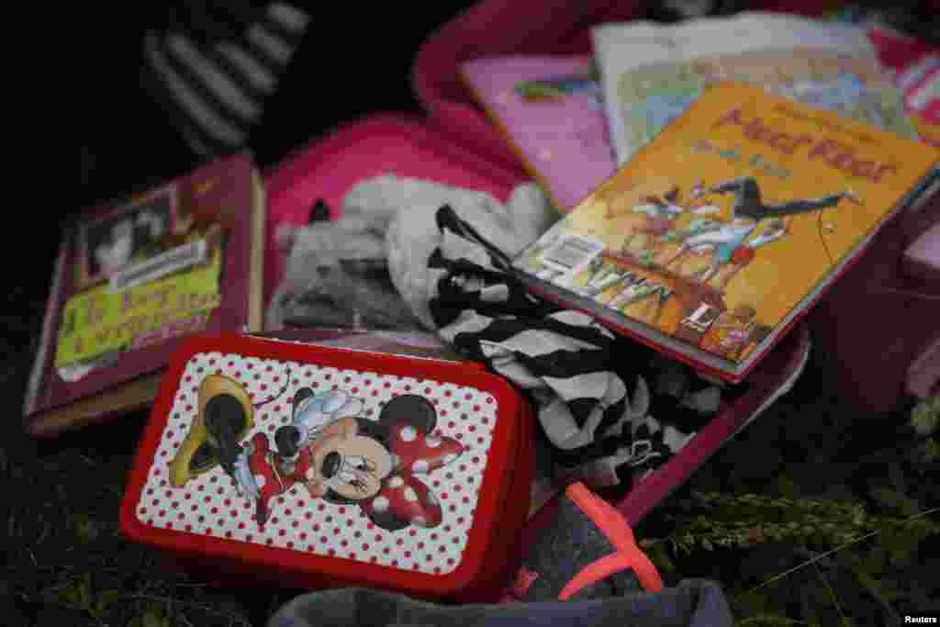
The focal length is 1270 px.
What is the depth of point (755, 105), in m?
0.772
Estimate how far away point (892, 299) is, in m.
0.708
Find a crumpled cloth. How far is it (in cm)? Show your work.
Position in the image: (531, 341)
Edge pixels: (400, 211), (657, 465)
Size in pixels = sqrt((657 - 400)**2 + (465 - 211)**2) = 361 px
Physical size ~ 19.1 cm
Distance from the camera = focal length * physical size / size in pixels = 1270 * 19.1 / 361 = 67.2 cm
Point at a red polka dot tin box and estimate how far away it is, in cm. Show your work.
Position in the image: (333, 467)
Edge pixels: (139, 451), (527, 487)
Size in pixels = sqrt((527 - 139)**2 + (487 - 451)**2) = 390 px
Physical size ~ 18.9 cm
Distance from the camera = focal length * physical size / size in pixels = 1270 * 18.9 / 390 = 61.5 cm
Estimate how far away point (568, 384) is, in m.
0.638
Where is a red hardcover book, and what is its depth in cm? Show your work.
Position in the image: (145, 292)
Edge pixels: (27, 428), (255, 168)
Size in pixels = sqrt((255 - 27)**2 + (428 - 168)**2) = 346 px
Physical size ~ 21.2 cm
Distance from the camera = focal length * physical size / size in pixels = 1270 * 21.2 / 346 = 77.8 cm
